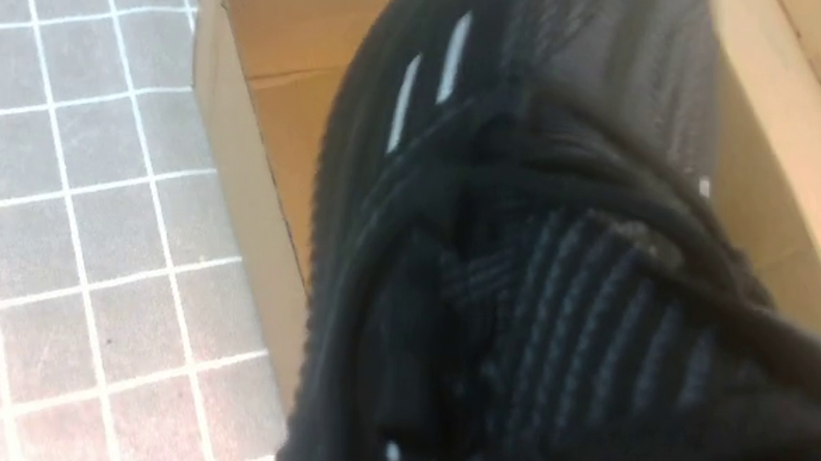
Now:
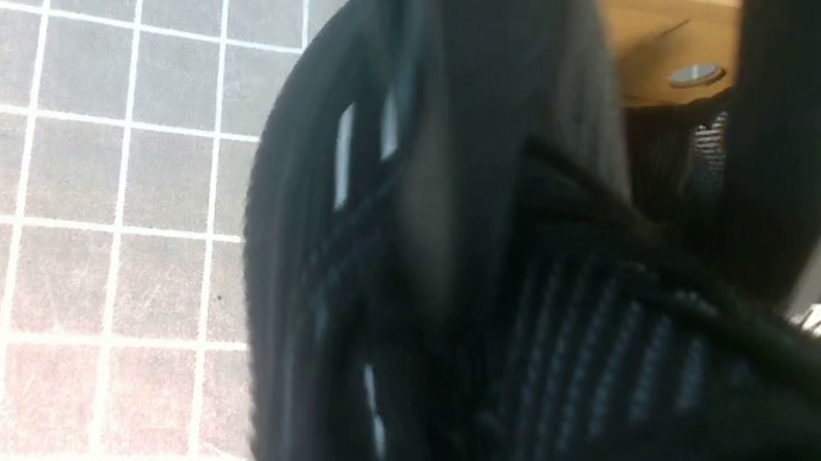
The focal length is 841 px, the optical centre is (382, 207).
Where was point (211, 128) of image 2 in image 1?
[59, 188]
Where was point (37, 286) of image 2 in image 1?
out of view
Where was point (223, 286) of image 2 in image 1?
[110, 330]
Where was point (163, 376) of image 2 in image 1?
[73, 428]
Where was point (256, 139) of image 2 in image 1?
[107, 186]
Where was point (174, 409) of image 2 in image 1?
[92, 456]
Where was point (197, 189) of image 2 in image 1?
[61, 248]
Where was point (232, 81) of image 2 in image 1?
[69, 140]
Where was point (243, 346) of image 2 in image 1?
[146, 379]
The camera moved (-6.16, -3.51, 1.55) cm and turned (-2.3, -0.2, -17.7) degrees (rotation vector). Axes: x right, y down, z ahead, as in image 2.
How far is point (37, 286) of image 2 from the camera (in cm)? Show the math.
Match in image 1: out of view, so can't triangulate
Depth by eye ≈ 35.0 cm
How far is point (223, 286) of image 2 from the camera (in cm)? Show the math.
Match in image 1: (110, 330)
Lens distortion: small
Corrected for the turn = (110, 330) rotated by (2.3, 0.2, 17.7) degrees = (95, 209)
Disparity in x = 95 - 223 = -128 px
Pixels from centre = 95 - 382 = -287 px
Depth = (focal length × move right - pixels from centre × move ahead) / disparity = (841 × (-6.16) - (-287) × 1.55) / (-128) = (-5180.56 - (-444.85)) / (-128) = -4735.71 / (-128) = 37.0 cm
